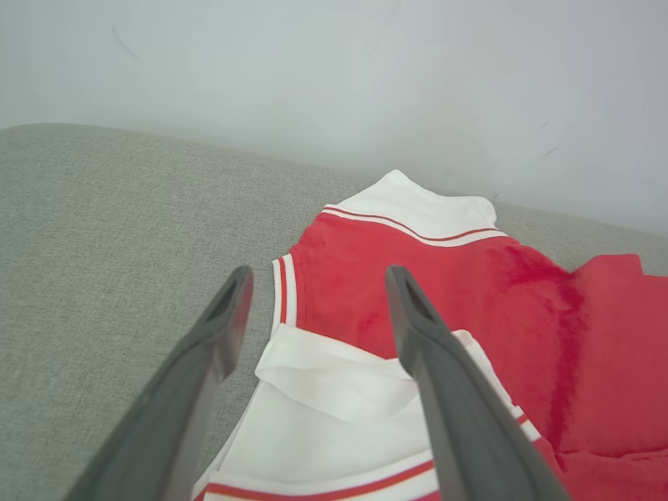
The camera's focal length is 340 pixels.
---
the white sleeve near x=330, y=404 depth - 17.4 cm.
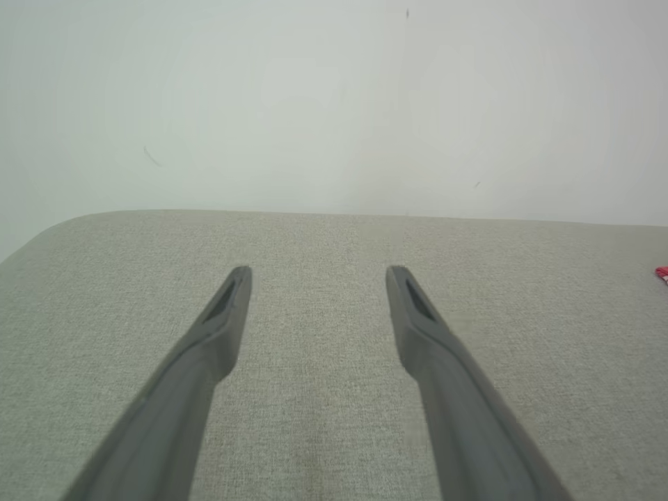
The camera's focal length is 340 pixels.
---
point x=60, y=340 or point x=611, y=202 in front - Point x=60, y=340.
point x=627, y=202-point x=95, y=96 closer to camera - Point x=95, y=96.
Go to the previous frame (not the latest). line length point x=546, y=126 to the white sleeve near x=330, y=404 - 45.3 cm.
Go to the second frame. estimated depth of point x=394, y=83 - 52.3 cm.
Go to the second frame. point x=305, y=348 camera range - 24.1 cm.
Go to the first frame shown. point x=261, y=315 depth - 20.4 cm.
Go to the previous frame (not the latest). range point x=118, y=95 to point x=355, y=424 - 48.6 cm.
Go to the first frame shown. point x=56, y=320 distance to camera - 17.8 cm.
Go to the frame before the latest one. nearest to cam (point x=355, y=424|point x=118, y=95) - Point x=355, y=424.
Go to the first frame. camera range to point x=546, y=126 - 44.2 cm.
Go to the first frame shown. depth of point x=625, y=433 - 20.5 cm.
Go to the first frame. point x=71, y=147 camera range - 27.8 cm.
